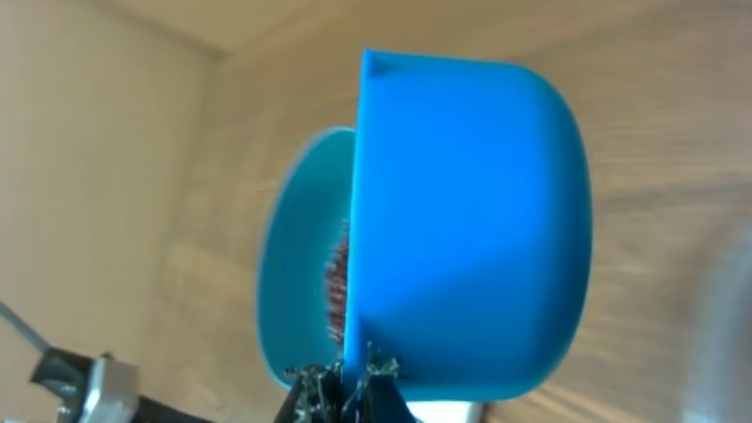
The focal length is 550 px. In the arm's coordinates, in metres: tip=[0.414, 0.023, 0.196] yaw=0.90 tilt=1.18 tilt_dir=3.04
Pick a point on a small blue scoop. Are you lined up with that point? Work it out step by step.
Small blue scoop: at (467, 187)
Going straight down, the gripper lands at: (436, 402)
Offset right in the picture ≈ 0.022 m
Offset up in the picture ≈ 0.034 m
Picture right, in the arm's axes = (cos(yaw), sin(yaw)) = (cos(0.90), sin(0.90)) = (0.622, 0.783)
Picture up, in the arm's axes = (-sin(yaw), cos(yaw)) = (-0.783, 0.622)
Move = offset right * picture right + offset up * picture up = 0.022 * (0.622, 0.783) + 0.034 * (-0.783, 0.622) = (-0.013, 0.038) m
Goal = tip + move = (0.414, 0.023) + (-0.013, 0.038) = (0.401, 0.061) m
Distance to move = sqrt((-0.013)^2 + 0.038^2) = 0.040 m
Lined up (within 0.02 m)? 0.040 >= 0.02, so no
